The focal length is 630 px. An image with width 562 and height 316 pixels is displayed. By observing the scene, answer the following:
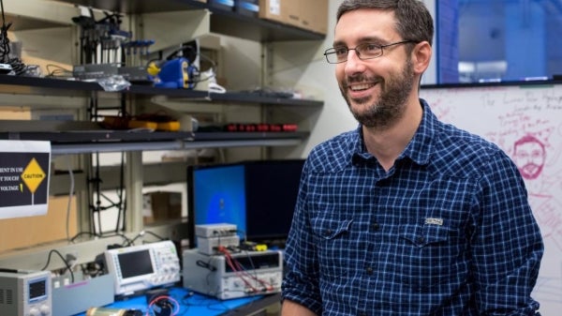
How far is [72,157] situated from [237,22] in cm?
99

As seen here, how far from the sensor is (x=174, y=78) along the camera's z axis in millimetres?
2529

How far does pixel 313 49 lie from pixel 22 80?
1.99 meters

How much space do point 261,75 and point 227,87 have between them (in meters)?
0.23

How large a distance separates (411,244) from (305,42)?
96.3 inches

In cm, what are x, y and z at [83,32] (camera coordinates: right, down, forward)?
(-78, -50, 250)

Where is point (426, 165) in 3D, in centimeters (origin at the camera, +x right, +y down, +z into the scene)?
(31, 2, 133)

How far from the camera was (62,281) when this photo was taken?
2.27m

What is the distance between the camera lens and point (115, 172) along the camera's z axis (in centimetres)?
281

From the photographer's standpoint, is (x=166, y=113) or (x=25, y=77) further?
(x=166, y=113)

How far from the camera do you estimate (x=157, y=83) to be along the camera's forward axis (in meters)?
2.44

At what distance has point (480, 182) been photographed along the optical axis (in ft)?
4.15

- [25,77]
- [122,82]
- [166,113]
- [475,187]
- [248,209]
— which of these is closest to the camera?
[475,187]

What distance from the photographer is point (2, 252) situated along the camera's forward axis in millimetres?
2375

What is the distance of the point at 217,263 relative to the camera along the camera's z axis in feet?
8.33

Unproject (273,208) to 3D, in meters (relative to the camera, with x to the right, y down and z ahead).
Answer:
(-0.04, 0.26, 3.25)

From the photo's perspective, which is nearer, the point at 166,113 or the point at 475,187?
the point at 475,187

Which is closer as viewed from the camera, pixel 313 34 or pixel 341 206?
pixel 341 206

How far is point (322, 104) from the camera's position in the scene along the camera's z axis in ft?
11.6

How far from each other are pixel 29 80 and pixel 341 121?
1.94 metres

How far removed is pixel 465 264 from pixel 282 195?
2035mm

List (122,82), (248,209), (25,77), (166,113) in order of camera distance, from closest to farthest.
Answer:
(25,77), (122,82), (166,113), (248,209)

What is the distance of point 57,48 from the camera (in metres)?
2.64
